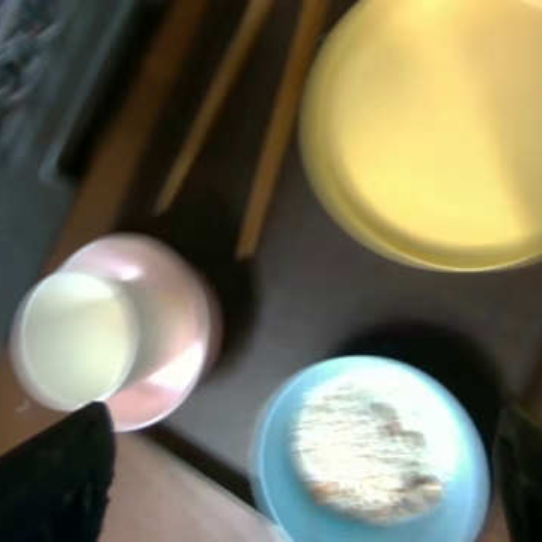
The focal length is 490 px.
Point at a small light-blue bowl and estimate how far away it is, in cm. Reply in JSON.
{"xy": [471, 490], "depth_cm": 25.0}
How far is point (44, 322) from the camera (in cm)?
27.3
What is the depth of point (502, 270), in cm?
28.3
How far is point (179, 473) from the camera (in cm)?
33.9
